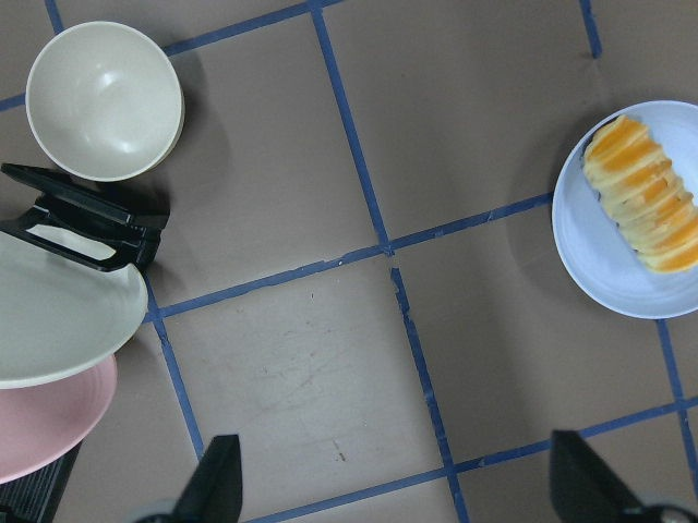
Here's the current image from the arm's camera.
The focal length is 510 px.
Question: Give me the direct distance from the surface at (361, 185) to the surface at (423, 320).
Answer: about 147 mm

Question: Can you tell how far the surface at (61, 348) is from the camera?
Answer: about 398 mm

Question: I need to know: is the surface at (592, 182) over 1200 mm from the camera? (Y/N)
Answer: N

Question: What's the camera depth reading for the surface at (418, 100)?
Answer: about 484 mm

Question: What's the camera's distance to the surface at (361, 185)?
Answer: about 492 mm

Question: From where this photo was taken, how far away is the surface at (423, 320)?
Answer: about 504 mm

